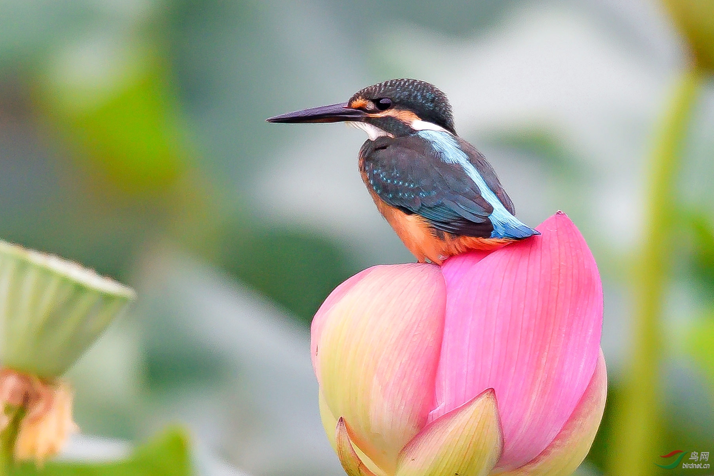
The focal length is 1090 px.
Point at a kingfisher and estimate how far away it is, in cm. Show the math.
Position in the image: (424, 170)
Edge pixels: (350, 97), (494, 246)
Span in pixels = √((494 − 350)² + (246 − 97)²) = 207 px
Physical span ≈ 8.8 cm
Depth = focal length × physical span ÷ span in pixels = 1090 × 8.8 ÷ 207 = 46.3 cm
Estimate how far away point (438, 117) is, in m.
0.493
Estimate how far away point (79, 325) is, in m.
0.415
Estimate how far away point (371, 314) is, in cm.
39.0
